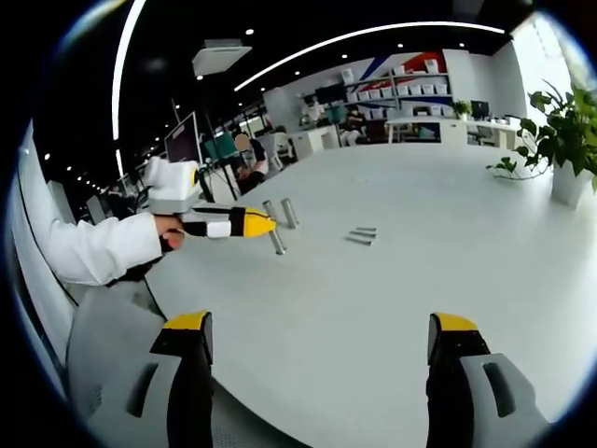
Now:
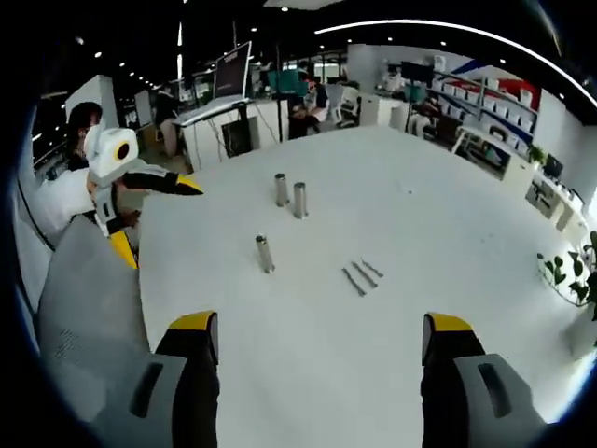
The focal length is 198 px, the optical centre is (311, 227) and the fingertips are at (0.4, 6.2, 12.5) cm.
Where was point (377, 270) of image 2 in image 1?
[370, 228]
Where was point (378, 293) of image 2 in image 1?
[379, 242]
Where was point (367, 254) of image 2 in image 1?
[357, 223]
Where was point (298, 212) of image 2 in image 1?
[291, 223]
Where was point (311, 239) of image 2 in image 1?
[310, 234]
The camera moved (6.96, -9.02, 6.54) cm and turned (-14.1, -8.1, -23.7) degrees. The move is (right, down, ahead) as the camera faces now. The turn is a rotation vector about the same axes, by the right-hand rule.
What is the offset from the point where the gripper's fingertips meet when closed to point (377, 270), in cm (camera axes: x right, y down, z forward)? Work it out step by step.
Same point in image 1: (370, 228)
Lens distortion: small
Corrected for the turn = (370, 228) rotated by (14.1, 8.1, 23.7) degrees = (407, 210)
Parallax in y = 210 − 270 = -60 px
Pixels from centre = 210 − 227 = -17 px
Depth = (focal length × move down − pixels from centre × move ahead) ÷ parallax = (198 × (-9.02) − (-17) × 6.54) ÷ (-60) = (-1785.96 − (-111.18)) ÷ (-60) = -1674.78 ÷ (-60) = 27.9 cm
Right of the camera ≈ 9.9 cm
Down from the camera ≈ 6.4 cm
From the fingertips = (right, down, depth) − fingertips = (9.9, 6.4, 27.9) − (0.4, 6.2, 12.5) = (9.5, 0.2, 15.4) cm
Would the fingertips close on that exact spot? no
